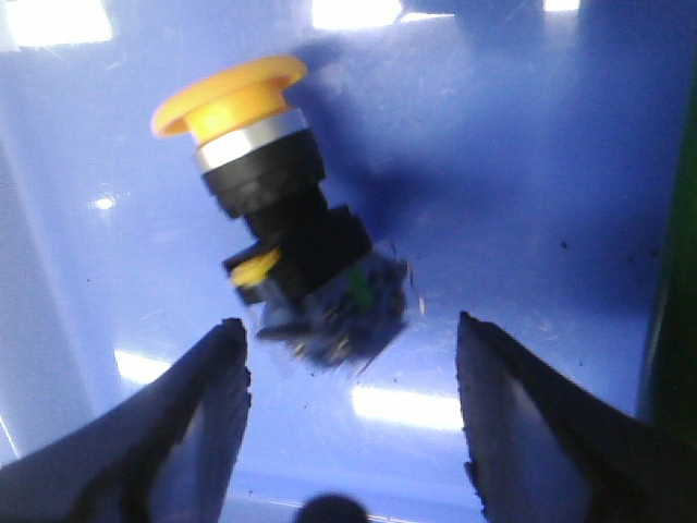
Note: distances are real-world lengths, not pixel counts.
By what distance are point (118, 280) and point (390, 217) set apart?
0.344ft

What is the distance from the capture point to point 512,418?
0.09 meters

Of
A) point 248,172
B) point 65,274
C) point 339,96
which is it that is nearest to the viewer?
point 248,172

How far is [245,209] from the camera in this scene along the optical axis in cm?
12.7

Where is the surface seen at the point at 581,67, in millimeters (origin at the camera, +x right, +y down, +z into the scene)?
(55, -41, 129)

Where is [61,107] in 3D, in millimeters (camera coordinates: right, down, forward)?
(-91, -41, 170)

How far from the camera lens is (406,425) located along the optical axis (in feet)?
0.63

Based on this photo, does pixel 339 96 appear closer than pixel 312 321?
No

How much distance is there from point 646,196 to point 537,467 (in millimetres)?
85

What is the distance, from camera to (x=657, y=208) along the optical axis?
0.14m

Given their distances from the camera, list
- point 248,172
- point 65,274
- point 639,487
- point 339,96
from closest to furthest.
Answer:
1. point 639,487
2. point 248,172
3. point 339,96
4. point 65,274

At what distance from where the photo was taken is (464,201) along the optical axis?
0.15 metres

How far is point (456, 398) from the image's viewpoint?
18.1cm

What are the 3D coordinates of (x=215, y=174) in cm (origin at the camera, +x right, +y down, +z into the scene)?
(-3.1, -1.5, 12.5)

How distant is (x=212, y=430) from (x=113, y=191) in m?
0.11

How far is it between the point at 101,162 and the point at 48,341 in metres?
0.08

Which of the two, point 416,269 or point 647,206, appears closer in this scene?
point 647,206

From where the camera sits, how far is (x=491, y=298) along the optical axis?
0.16 metres

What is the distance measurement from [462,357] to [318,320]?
34 mm

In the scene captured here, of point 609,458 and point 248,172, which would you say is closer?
point 609,458

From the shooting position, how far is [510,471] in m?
0.09

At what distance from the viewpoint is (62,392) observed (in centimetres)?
21.9

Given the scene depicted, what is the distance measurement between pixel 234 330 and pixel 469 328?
0.05 metres
